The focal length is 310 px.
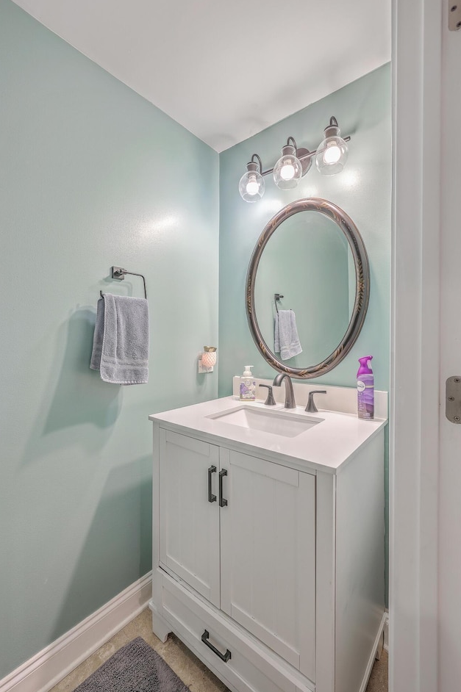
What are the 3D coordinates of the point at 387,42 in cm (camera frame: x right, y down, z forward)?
(61, -117, 119)

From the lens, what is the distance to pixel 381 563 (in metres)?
1.27

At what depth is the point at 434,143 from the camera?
610 millimetres

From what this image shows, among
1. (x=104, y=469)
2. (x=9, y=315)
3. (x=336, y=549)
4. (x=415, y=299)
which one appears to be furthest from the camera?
(x=104, y=469)

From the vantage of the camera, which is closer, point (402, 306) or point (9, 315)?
point (402, 306)

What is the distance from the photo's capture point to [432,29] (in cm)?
61

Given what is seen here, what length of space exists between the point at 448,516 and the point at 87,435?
48.2 inches

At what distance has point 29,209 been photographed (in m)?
1.10

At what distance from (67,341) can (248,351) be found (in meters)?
0.90

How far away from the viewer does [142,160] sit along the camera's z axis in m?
1.46

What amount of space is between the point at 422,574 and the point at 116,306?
1.25 meters

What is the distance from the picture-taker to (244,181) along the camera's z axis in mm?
1541

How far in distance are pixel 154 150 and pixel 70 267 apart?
746mm

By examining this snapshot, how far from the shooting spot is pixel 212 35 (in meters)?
1.18

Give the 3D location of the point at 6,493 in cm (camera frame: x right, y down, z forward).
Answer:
(-76, 50, 106)

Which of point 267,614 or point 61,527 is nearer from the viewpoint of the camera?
point 267,614

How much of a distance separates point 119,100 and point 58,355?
3.78 ft

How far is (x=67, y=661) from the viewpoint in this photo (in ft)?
3.87

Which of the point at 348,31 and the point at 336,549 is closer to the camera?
the point at 336,549

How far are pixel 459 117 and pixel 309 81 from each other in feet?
3.53

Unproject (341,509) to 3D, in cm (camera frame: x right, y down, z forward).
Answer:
(30, 45, 85)

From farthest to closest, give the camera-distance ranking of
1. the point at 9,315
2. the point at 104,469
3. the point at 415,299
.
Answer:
the point at 104,469
the point at 9,315
the point at 415,299

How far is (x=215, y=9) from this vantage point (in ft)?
3.58
